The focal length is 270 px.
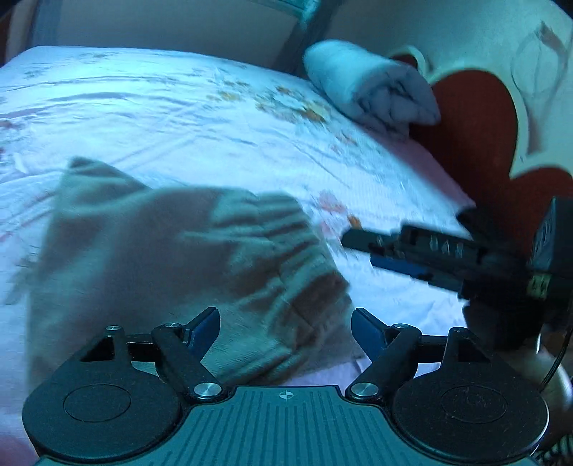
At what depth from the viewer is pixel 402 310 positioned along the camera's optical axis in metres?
0.354

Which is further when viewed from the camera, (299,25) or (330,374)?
(299,25)

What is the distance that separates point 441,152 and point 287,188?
106.7 cm

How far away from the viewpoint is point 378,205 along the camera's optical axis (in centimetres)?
54.1

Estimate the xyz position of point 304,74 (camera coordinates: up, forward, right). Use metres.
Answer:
(1.164, 1.518, 0.124)

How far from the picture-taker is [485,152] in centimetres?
91.8

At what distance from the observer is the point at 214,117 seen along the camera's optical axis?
51.8 cm

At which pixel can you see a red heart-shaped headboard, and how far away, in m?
(476, 118), 0.909 m

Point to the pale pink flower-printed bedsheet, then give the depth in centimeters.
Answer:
[201, 118], 49.2 centimeters

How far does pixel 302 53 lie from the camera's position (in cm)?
146.2

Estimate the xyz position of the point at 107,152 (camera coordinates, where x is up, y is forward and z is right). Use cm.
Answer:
(14.6, 32.1, -27.2)

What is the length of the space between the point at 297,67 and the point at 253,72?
72.8cm

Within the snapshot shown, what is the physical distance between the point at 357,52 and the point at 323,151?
755mm

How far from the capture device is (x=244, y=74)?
2.968 feet

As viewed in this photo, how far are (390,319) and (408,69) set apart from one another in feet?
3.292

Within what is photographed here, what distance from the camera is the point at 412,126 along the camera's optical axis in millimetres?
1182

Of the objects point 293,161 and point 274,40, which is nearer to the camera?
point 293,161

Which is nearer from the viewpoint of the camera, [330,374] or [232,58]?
[330,374]

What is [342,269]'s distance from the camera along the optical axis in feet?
1.175
